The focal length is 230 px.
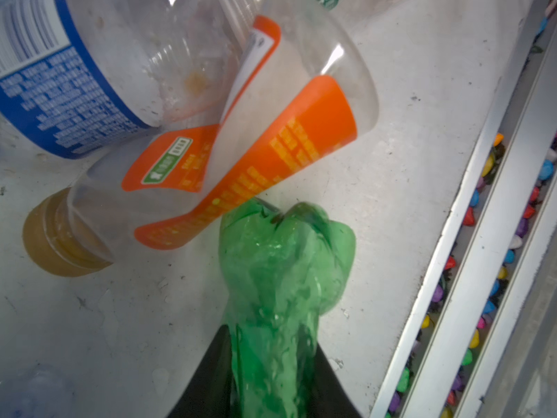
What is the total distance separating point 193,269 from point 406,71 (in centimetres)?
16.2

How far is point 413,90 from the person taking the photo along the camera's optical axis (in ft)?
0.442

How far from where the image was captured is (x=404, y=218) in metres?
0.139

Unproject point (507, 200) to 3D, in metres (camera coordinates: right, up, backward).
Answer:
(0.132, 0.005, -0.144)

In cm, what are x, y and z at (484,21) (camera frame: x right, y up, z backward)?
(11.2, 9.6, -13.3)

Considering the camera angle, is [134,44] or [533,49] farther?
[533,49]

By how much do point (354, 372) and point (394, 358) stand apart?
0.085 feet

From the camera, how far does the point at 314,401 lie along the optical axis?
0.217 ft

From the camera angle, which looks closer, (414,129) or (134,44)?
(134,44)

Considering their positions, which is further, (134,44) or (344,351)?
(344,351)

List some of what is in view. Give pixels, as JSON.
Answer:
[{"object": "crumpled green bottle", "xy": [282, 271]}, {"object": "orange-labelled bottle", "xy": [245, 152]}]

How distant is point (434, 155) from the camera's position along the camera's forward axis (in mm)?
137

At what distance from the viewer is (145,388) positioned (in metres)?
0.144

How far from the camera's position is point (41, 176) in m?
0.135

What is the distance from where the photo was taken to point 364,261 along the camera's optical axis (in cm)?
14.0

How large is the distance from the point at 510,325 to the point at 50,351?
0.283 m

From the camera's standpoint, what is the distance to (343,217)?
0.454 feet
